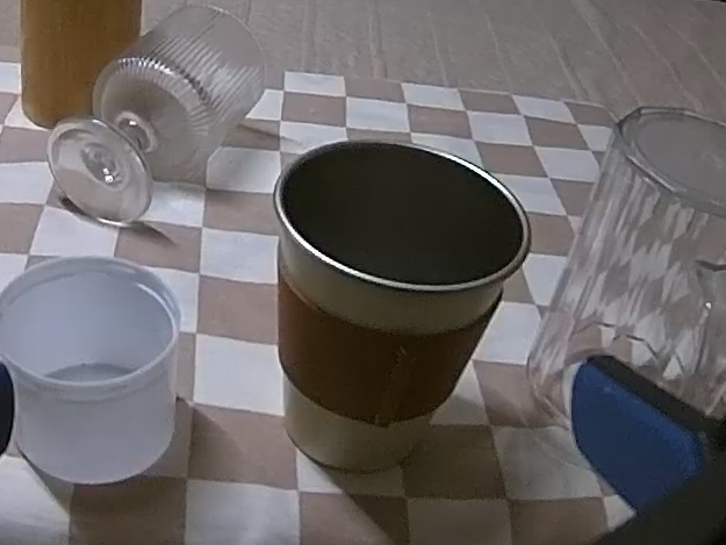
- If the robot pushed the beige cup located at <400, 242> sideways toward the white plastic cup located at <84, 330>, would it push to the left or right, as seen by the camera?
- left
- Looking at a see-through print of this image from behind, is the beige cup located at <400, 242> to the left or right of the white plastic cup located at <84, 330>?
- left
